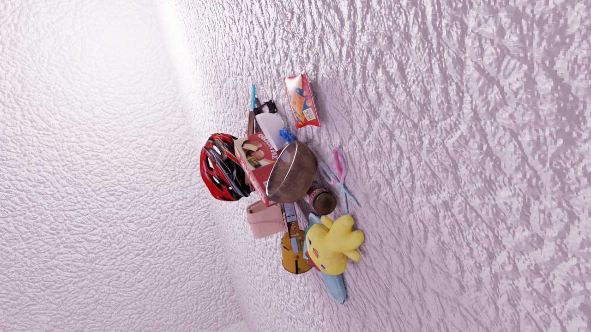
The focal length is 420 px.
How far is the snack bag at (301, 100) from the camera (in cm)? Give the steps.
Edges: (303, 70), (318, 126)
Real size parallel to the image plane: about 13.4 cm
Apparent size = sqrt((318 - 303)^2 + (126 - 70)^2) = 58 px
Distance = focal length * real size / apparent size = 420 * 13.4 / 58 = 97.0 cm
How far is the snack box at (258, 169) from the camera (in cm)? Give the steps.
Edges: (238, 139), (275, 204)
Real size parallel to the image plane: about 21.3 cm
Apparent size = sqrt((275 - 238)^2 + (204 - 139)^2) = 75 px
Distance = focal length * real size / apparent size = 420 * 21.3 / 75 = 119.3 cm
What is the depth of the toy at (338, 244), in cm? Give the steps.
Edges: (327, 216), (327, 274)
Real size parallel to the image plane: about 14.0 cm
Apparent size = 274 - 216 = 58 px
Distance = focal length * real size / apparent size = 420 * 14.0 / 58 = 101.4 cm
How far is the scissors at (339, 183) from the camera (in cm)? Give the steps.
Edges: (332, 151), (359, 205)
Real size parallel to the image plane: about 14.0 cm
Apparent size = sqrt((359 - 332)^2 + (205 - 151)^2) = 60 px
Distance = focal length * real size / apparent size = 420 * 14.0 / 60 = 98.0 cm
